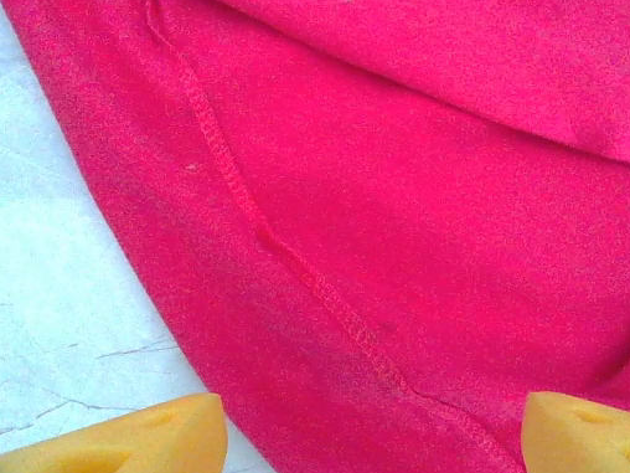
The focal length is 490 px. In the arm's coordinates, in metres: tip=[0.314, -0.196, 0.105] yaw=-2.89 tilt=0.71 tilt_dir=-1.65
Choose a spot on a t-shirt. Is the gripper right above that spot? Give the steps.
T-shirt: pixel (452, 184)
Where the gripper would land: (309, 383)
Offset right in the image ≈ 0.056 m
Offset up in the image ≈ 0.076 m
Image right, in the arm's axes = (cos(yaw), sin(yaw)) = (cos(-2.89), sin(-2.89)) = (-0.969, -0.249)
Image up, in the arm's axes = (-sin(yaw), cos(yaw)) = (0.249, -0.969)
Move = offset right · image right + offset up · image up = 0.056 · (-0.969, -0.249) + 0.076 · (0.249, -0.969) = (-0.035, -0.088) m
New position = tip + move = (0.314, -0.196) + (-0.035, -0.088) = (0.279, -0.284) m
Distance to move = √((-0.035)² + (-0.088)²) = 0.095 m
Lined up (within 0.02 m)? 0.095 ≥ 0.02, so no
